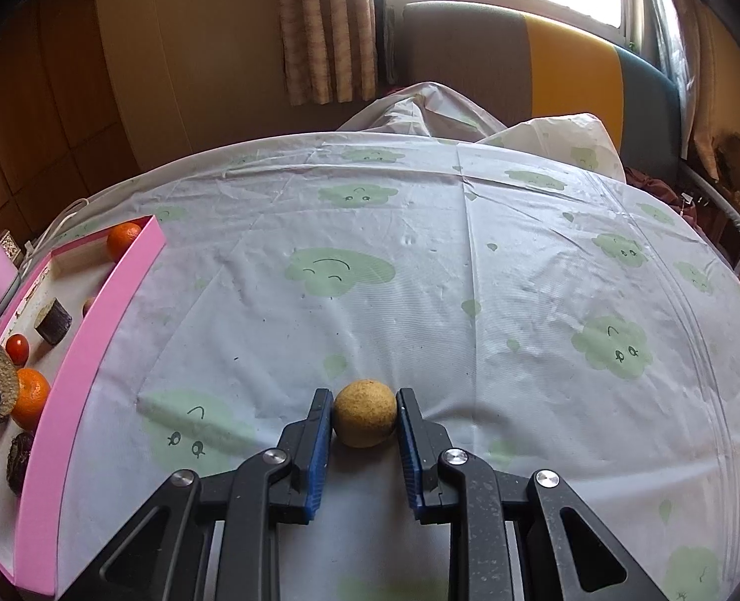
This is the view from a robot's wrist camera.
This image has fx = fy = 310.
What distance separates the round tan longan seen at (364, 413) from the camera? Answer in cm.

10.3 cm

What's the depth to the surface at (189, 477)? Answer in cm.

6.1 cm

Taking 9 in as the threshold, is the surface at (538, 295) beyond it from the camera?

no

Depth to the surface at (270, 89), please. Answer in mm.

966 mm

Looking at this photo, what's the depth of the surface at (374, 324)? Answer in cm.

15.5 cm

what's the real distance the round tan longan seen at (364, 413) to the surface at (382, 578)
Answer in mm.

63 mm

